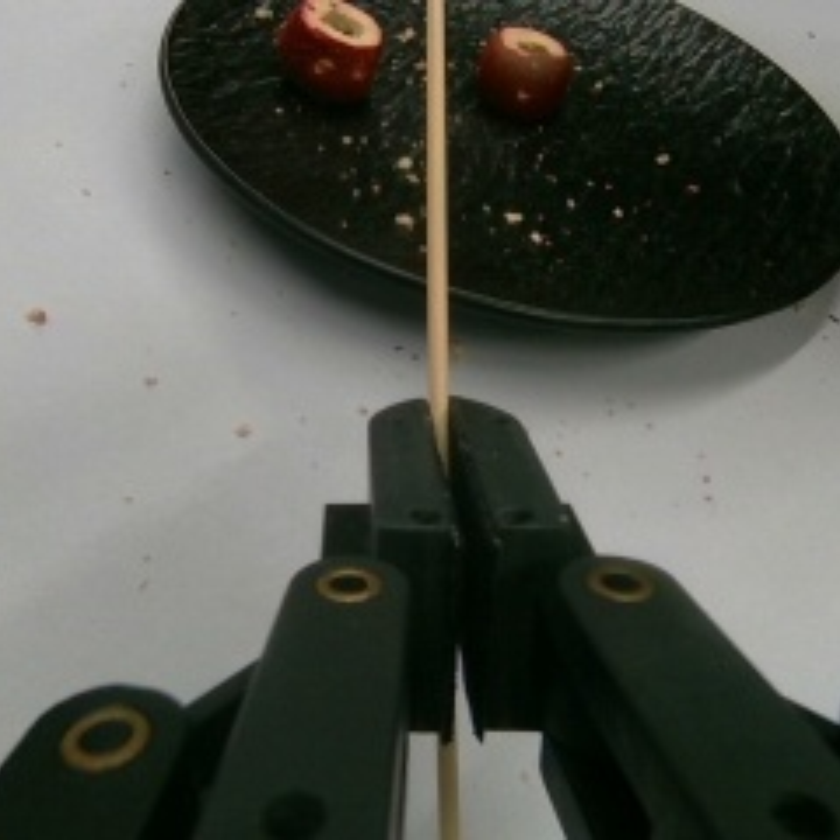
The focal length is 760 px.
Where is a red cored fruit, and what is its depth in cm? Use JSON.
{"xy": [523, 75], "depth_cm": 23.1}
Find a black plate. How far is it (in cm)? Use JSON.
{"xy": [659, 211], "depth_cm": 21.7}
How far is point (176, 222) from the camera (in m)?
0.200
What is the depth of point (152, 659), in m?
0.129
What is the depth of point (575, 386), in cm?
18.3
